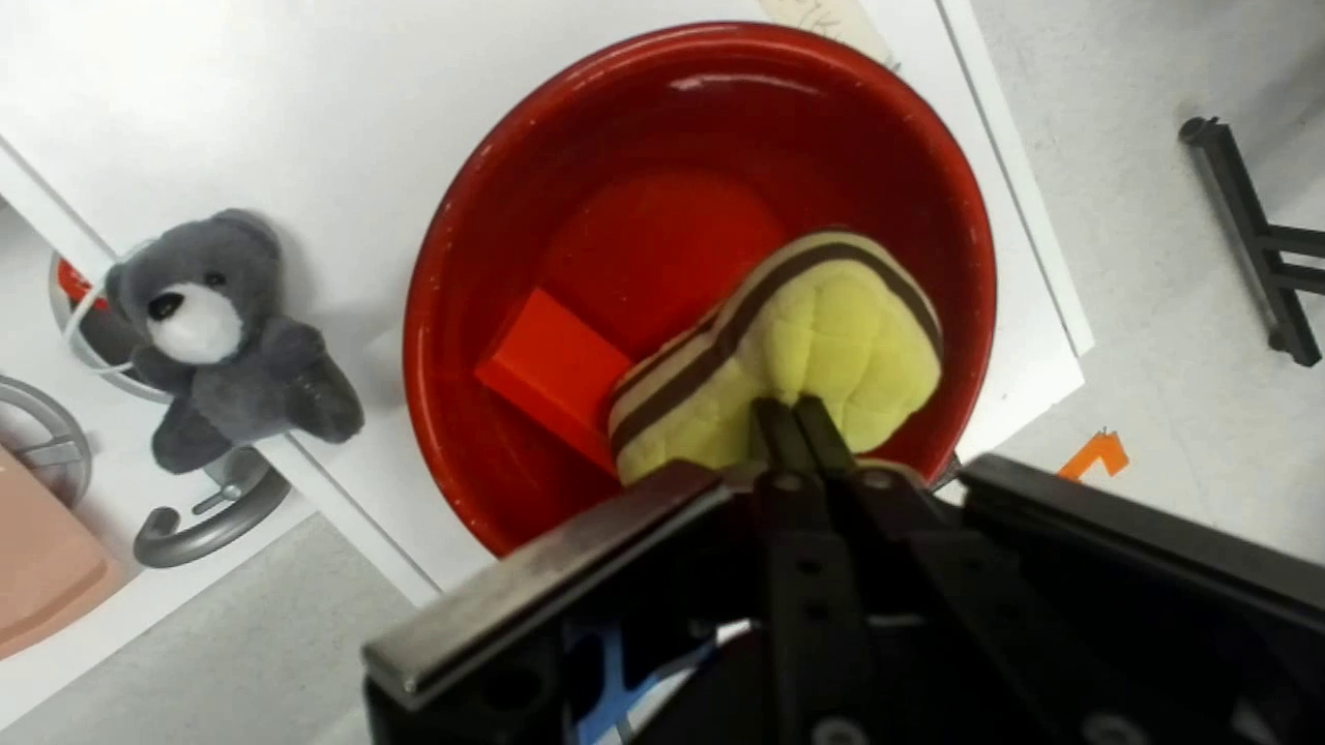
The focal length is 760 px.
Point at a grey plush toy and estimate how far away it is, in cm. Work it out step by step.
Location: (251, 376)
Opposite edges: (195, 221), (259, 438)
Apparent size = √((259 − 195)² + (438 − 221)²) = 226 px
True size ≈ 5.7 cm
Distance from the camera = focal length × true size / apparent size = 760 × 5.7 / 226 = 19.2 cm
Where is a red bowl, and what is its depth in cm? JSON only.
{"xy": [729, 136], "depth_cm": 21.5}
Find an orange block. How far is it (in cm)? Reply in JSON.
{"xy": [554, 368], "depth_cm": 20.9}
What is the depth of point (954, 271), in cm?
21.4
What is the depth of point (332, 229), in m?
0.213
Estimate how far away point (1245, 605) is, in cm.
9.5
